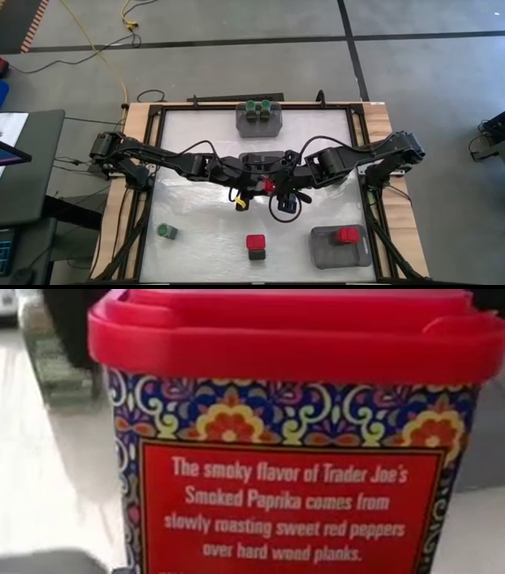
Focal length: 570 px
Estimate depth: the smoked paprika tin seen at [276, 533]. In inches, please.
The estimated depth of the smoked paprika tin seen at [276, 533] from the camera is 2.6 inches.
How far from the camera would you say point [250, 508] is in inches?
Measured from the camera, point [250, 508] is 2.5 inches away.
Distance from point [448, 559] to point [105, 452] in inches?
In the real scene, point [105, 452] and point [448, 559] are separated by 9.3 inches, point to point.
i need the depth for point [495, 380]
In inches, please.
The image puts point [495, 380] at a depth of 17.9 inches.
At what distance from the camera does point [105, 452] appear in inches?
The range from the camera to point [105, 452] is 15.6 inches.
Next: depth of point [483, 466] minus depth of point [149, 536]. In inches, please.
Point [483, 466] is farther from the camera than point [149, 536] by 11.7 inches.
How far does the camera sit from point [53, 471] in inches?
The depth of point [53, 471] is 15.0 inches.
